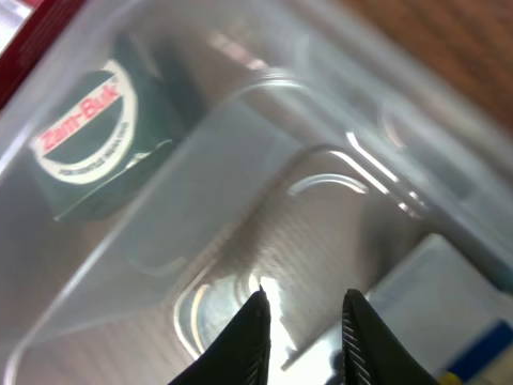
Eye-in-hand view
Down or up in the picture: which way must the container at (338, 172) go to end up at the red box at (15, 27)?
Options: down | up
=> up
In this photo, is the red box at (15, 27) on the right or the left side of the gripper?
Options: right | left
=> left
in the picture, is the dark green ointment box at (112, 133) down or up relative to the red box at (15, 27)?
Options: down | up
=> down
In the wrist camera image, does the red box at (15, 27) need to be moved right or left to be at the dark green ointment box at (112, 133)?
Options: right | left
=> right
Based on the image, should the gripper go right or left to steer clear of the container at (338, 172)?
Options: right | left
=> left
